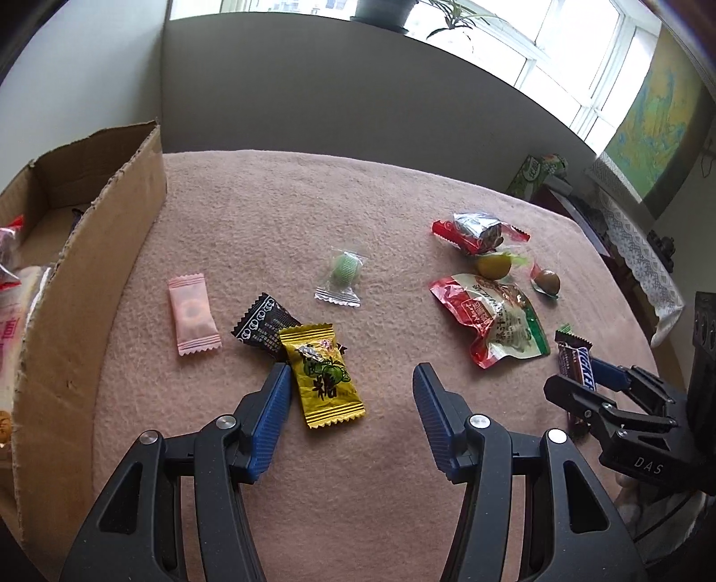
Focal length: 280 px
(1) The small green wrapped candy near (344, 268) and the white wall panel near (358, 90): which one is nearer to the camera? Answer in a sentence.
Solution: From the camera's viewpoint, the closer of the small green wrapped candy near (344, 268) and the white wall panel near (358, 90) is the small green wrapped candy.
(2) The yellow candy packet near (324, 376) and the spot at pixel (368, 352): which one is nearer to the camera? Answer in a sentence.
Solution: From the camera's viewpoint, the closer of the yellow candy packet near (324, 376) and the spot at pixel (368, 352) is the yellow candy packet near (324, 376).
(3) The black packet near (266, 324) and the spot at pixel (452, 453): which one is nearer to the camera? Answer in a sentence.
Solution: From the camera's viewpoint, the closer of the black packet near (266, 324) and the spot at pixel (452, 453) is the spot at pixel (452, 453).
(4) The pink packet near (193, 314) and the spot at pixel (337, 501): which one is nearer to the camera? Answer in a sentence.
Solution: From the camera's viewpoint, the closer of the pink packet near (193, 314) and the spot at pixel (337, 501) is the spot at pixel (337, 501).
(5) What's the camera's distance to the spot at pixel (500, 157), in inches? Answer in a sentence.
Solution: The spot at pixel (500, 157) appears at a camera distance of 28.4 in.
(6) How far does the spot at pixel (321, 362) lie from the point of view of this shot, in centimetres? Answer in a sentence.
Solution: Measured from the camera, the spot at pixel (321, 362) is 11.9 cm away.
